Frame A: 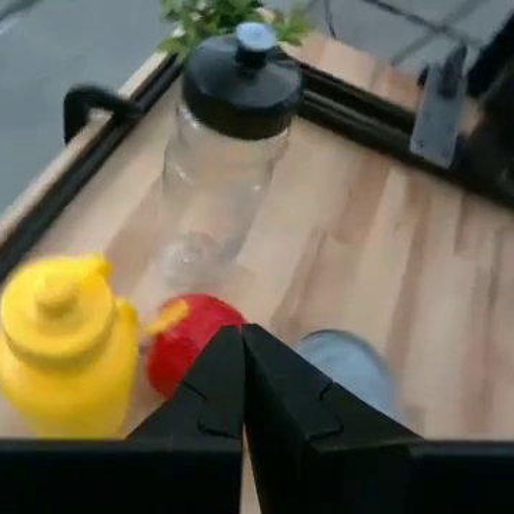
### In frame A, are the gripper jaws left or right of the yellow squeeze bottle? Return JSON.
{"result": "right"}

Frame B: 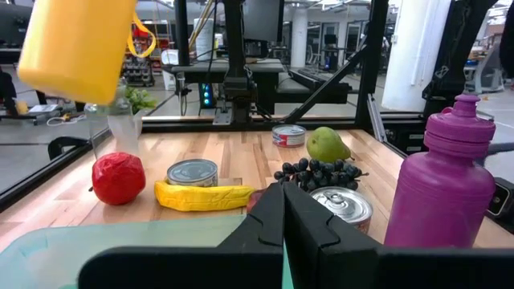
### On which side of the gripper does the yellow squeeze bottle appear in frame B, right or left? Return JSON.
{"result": "left"}

